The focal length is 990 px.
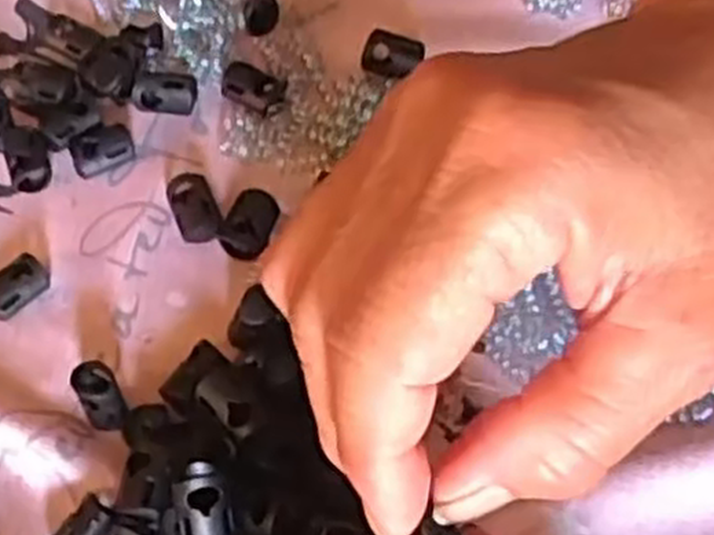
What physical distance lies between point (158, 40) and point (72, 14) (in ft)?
0.122

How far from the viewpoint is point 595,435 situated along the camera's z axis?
0.194 m

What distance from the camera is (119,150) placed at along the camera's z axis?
1.008ft

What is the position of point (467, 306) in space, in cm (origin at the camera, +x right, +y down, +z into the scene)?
(1.9, 0.7, 17.7)

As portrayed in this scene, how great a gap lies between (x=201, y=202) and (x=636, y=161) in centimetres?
15.0

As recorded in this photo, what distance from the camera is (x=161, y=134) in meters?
0.320

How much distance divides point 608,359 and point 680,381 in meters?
0.014

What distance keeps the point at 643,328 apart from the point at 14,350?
177 mm

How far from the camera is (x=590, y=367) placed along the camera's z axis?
0.196 m

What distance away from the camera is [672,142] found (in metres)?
0.186

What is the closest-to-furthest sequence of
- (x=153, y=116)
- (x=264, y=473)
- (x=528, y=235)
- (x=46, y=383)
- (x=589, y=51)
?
1. (x=528, y=235)
2. (x=589, y=51)
3. (x=264, y=473)
4. (x=46, y=383)
5. (x=153, y=116)

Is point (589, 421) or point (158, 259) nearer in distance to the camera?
point (589, 421)

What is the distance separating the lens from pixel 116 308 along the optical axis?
288mm

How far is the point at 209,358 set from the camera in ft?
0.888

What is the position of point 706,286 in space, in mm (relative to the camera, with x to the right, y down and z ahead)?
(64, 4, 191)

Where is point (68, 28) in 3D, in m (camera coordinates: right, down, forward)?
(-0.098, -0.081, 0.332)

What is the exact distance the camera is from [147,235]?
30.0 cm

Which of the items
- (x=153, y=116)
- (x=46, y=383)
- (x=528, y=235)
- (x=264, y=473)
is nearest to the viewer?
(x=528, y=235)

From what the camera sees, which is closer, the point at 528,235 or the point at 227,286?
the point at 528,235

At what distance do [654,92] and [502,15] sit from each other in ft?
0.557

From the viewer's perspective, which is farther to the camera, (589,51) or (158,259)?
(158,259)

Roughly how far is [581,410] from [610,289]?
0.078ft

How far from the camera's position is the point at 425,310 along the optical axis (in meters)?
0.176
